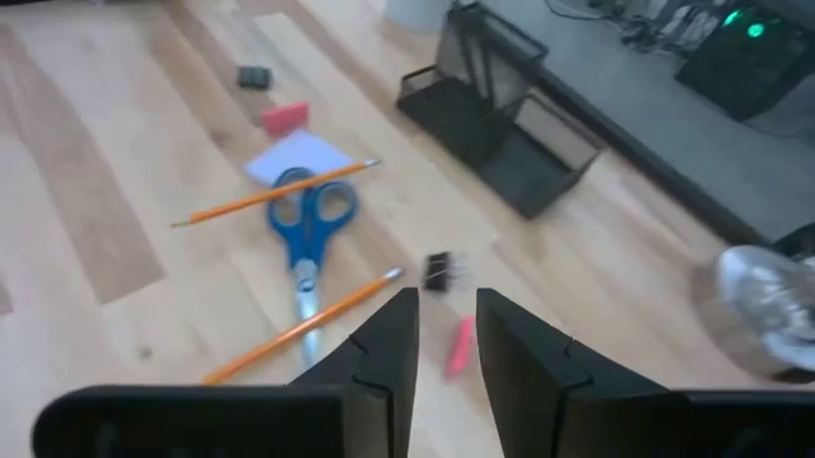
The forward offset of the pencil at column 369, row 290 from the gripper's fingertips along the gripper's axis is 19.8 centimetres.
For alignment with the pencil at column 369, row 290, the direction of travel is left.
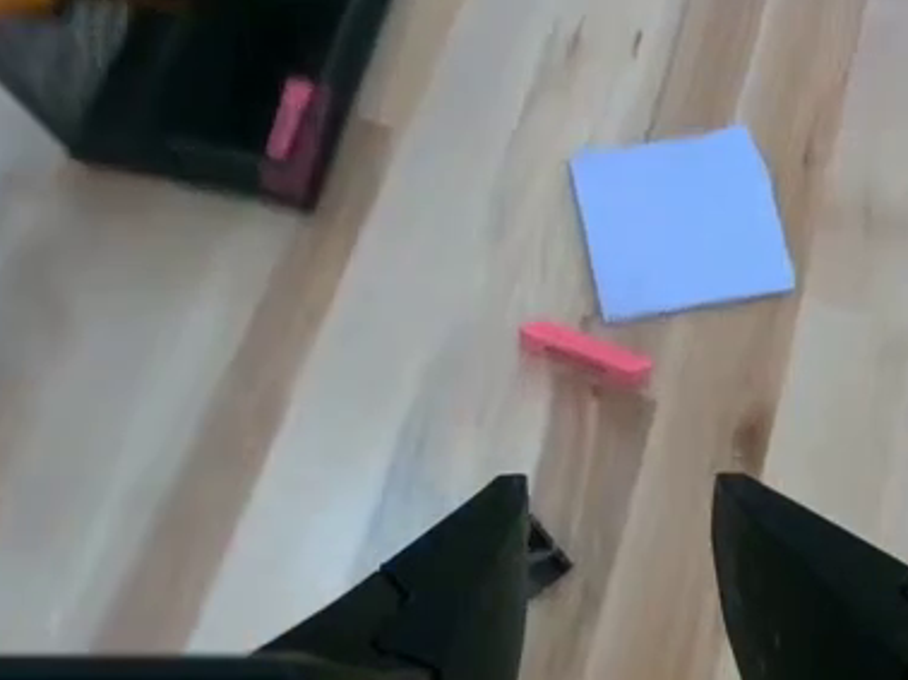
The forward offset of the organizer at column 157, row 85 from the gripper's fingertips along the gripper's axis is 23.6 centimetres.
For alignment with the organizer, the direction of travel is left.
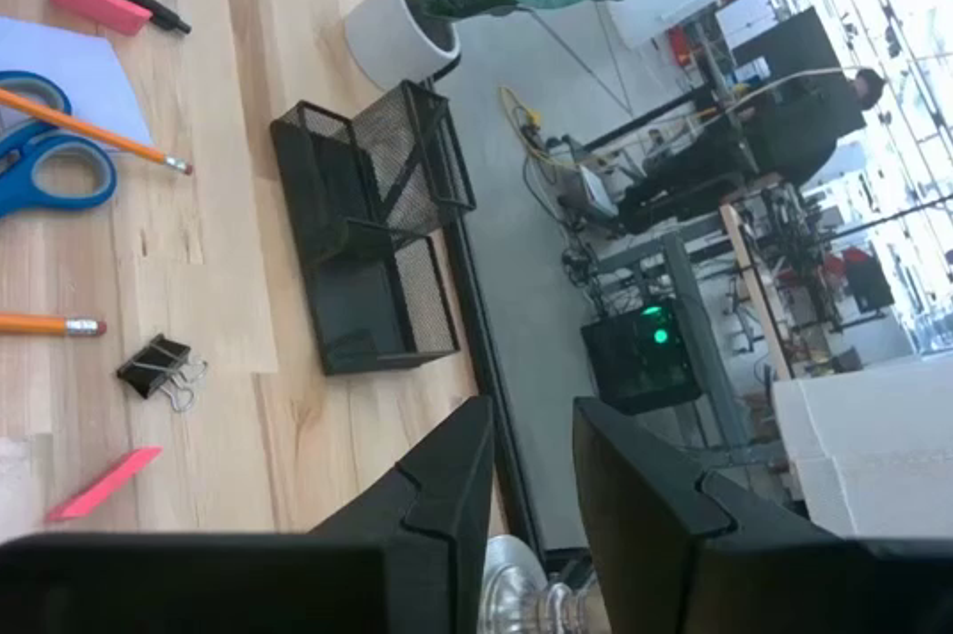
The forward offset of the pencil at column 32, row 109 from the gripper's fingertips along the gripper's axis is 20.7 centimetres.
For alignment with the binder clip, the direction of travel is left.
